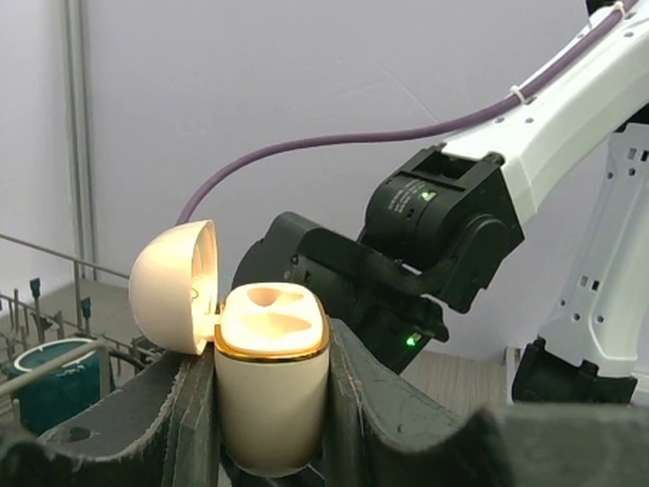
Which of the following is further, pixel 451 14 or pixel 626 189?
pixel 451 14

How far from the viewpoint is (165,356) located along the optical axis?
0.11 meters

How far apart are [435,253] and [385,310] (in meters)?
0.04

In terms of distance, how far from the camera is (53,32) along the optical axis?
0.84 m

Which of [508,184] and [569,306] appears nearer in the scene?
[508,184]

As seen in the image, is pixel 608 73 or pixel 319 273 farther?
pixel 608 73

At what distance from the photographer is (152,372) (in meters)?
0.10

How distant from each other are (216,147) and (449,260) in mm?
606

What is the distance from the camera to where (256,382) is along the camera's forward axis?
0.10 m

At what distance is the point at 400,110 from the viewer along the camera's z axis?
753 millimetres

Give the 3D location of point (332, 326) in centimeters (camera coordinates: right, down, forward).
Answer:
(0.2, 1.9, 13.1)

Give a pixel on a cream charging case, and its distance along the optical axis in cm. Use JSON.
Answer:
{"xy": [272, 393], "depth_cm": 9.8}

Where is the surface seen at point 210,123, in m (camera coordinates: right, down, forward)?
(-0.172, -0.181, 0.841)

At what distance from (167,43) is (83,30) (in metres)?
0.16

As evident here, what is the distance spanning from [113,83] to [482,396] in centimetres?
71.2

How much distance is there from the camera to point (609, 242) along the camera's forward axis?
0.44 metres

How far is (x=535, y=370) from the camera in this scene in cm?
48.0

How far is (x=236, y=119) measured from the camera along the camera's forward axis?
32.51 inches
